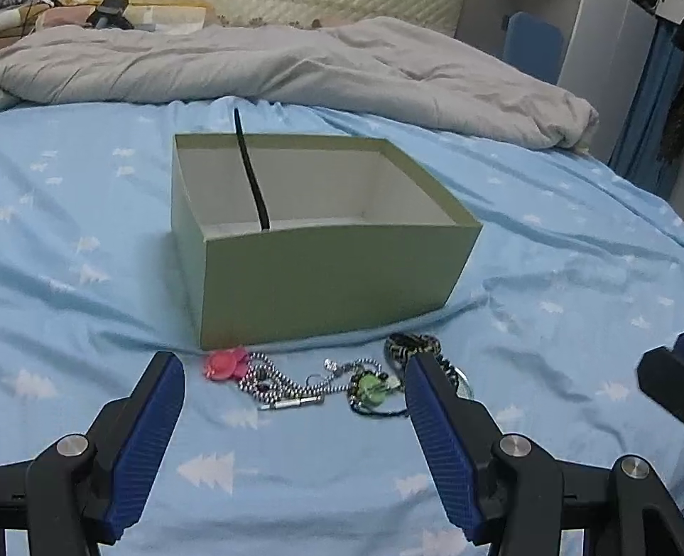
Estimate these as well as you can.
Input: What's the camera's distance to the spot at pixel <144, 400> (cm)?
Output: 9.0
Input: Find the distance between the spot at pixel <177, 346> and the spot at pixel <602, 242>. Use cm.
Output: 66.8
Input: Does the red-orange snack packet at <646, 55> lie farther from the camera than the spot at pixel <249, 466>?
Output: Not in the image.
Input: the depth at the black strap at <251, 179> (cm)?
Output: 40.7
